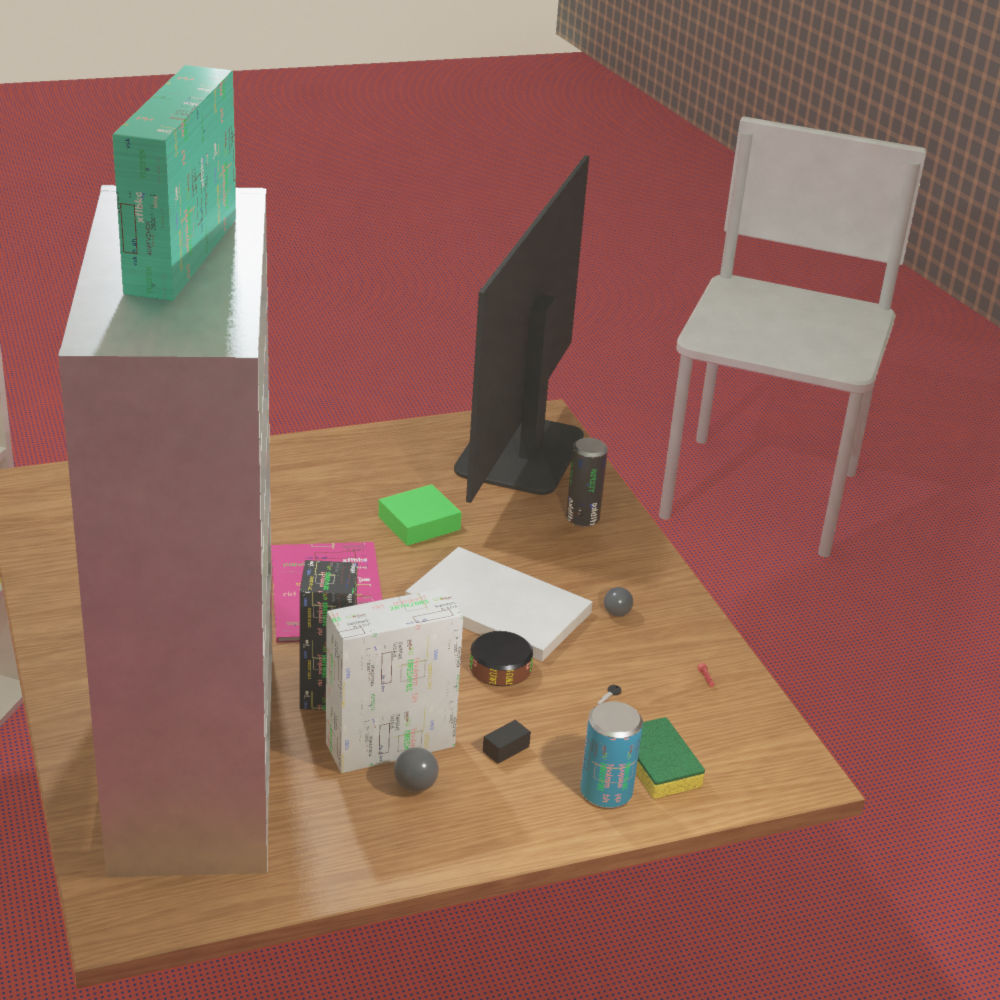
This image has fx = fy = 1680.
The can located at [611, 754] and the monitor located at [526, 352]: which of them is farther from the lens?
The monitor

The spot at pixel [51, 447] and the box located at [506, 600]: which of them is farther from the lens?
The spot at pixel [51, 447]

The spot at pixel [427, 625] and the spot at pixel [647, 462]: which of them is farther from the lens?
The spot at pixel [647, 462]

